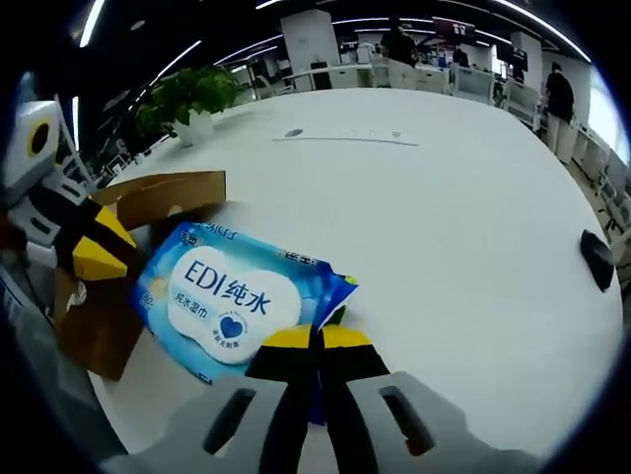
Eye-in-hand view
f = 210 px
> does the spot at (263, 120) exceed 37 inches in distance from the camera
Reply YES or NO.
NO
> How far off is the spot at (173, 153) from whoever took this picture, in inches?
24.7 inches
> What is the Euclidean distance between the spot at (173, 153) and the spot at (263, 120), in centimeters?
40.9 centimeters
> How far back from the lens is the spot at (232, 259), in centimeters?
15.0 centimeters
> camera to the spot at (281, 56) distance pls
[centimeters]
398.6 centimeters
